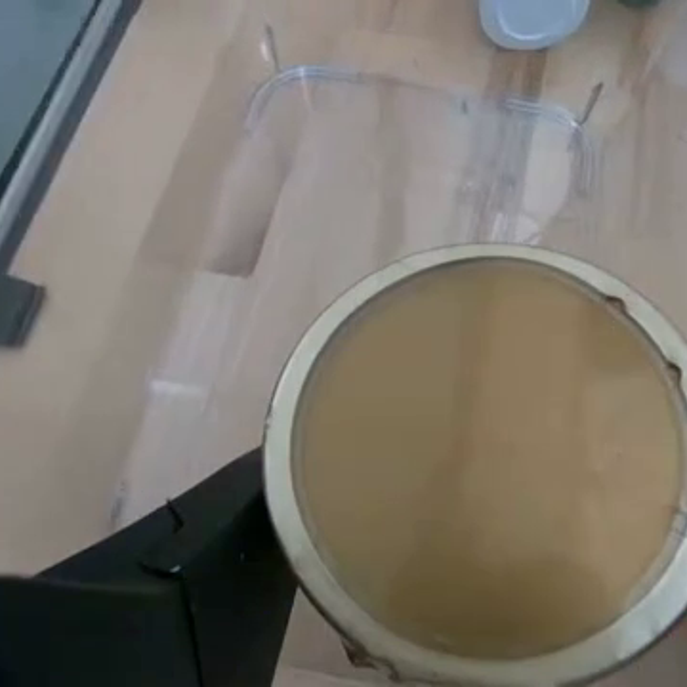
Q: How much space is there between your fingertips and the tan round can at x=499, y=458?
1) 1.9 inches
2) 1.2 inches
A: 2
